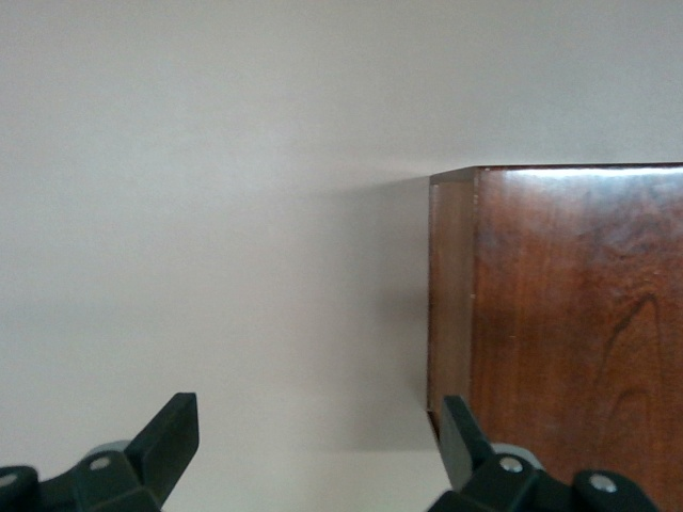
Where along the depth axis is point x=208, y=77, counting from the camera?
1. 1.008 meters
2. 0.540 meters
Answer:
2. 0.540 meters
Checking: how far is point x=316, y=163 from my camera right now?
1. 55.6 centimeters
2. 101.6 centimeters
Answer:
1. 55.6 centimeters
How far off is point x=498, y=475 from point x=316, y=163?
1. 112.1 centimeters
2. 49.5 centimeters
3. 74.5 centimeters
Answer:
2. 49.5 centimeters
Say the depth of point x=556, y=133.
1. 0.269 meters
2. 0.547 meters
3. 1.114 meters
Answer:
2. 0.547 meters
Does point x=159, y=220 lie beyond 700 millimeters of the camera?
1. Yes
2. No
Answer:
2. No
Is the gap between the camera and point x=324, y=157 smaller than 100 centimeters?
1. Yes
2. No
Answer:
1. Yes
